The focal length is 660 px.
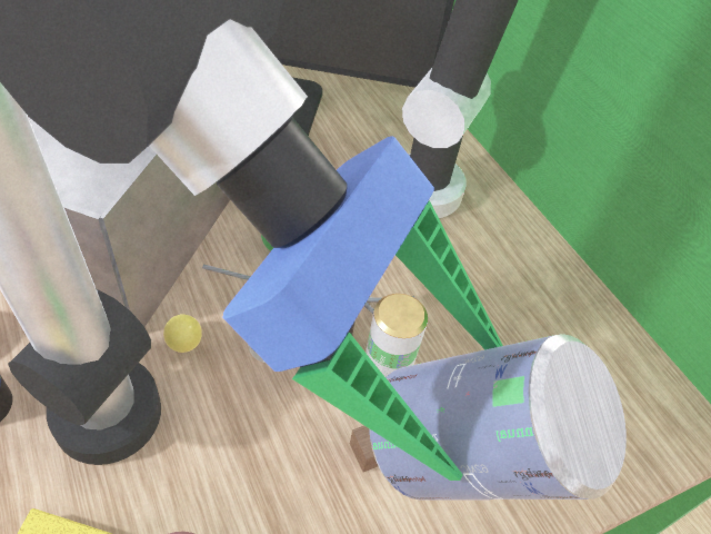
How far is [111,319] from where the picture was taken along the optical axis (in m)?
0.58

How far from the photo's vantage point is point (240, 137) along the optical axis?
0.841 ft

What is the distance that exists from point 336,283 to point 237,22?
11.1cm

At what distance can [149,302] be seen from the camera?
757 mm

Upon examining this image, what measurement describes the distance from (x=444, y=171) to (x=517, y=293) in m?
0.18

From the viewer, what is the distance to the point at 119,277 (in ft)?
2.20

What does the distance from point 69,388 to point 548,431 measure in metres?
0.41

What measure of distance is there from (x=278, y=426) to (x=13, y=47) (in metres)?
0.53

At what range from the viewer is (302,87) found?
3.491 ft

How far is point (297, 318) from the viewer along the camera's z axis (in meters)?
0.26

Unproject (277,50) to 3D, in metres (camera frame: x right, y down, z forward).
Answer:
(-0.112, -0.308, 0.943)

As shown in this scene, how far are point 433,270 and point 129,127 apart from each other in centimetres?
17.0

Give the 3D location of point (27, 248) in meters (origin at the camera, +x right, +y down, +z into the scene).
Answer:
(-0.226, -0.013, 0.443)

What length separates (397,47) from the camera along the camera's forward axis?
90.9cm

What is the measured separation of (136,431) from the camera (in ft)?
2.13

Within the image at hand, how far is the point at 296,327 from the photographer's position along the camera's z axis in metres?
0.26

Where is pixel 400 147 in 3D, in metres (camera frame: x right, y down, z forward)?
(0.022, -0.058, 0.324)
